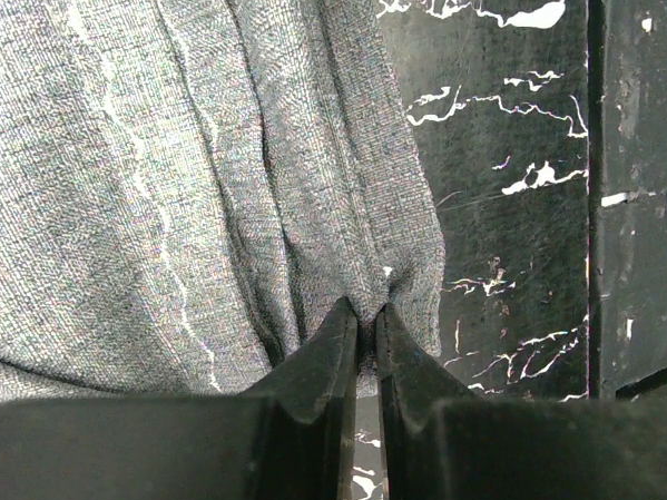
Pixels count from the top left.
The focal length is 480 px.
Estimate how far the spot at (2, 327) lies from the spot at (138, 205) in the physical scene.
4.8 centimetres
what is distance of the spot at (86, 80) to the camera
13.6 centimetres
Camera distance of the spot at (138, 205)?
14.5 centimetres
